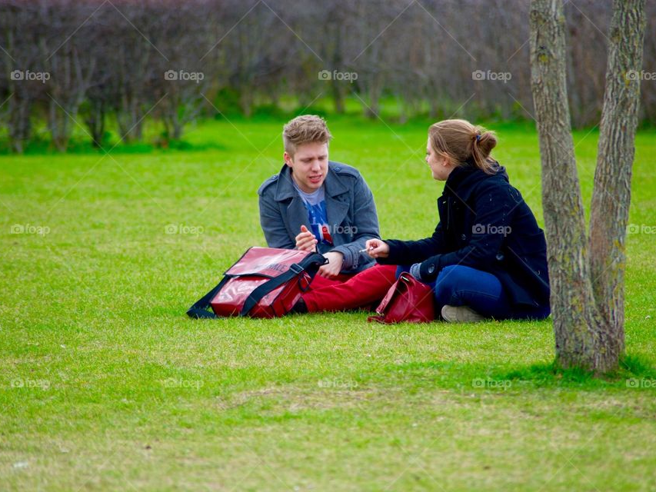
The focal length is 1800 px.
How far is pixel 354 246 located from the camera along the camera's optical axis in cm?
1347

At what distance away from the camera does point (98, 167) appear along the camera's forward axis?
33.9 metres

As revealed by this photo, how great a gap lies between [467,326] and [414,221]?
10.3 meters

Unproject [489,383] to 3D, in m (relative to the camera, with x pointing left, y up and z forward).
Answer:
(-0.83, -0.71, 9.24)

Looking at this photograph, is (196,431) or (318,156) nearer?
(196,431)

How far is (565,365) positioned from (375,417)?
126 centimetres

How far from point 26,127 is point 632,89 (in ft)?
97.2

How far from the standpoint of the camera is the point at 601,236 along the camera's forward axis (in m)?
9.33

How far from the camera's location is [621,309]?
9246 mm

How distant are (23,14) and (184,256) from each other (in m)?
17.8

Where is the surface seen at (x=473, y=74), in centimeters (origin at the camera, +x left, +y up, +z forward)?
(-375, 442, 4654)

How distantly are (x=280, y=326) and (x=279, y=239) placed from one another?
5.83 feet

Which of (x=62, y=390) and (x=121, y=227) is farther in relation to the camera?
(x=121, y=227)

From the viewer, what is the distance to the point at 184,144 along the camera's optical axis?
40804 millimetres

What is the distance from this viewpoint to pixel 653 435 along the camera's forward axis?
7.83m

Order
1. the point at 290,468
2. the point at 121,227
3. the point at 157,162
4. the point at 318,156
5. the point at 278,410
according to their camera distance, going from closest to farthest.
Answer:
the point at 290,468, the point at 278,410, the point at 318,156, the point at 121,227, the point at 157,162

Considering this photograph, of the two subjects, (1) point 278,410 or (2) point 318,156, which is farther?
(2) point 318,156

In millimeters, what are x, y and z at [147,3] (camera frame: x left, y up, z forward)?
(3802, 5105, 37896)

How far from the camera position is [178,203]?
26088mm

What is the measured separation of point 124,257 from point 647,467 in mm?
11756

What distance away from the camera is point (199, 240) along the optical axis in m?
20.4

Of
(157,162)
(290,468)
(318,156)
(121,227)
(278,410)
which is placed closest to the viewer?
(290,468)

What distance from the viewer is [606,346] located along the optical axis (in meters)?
9.15
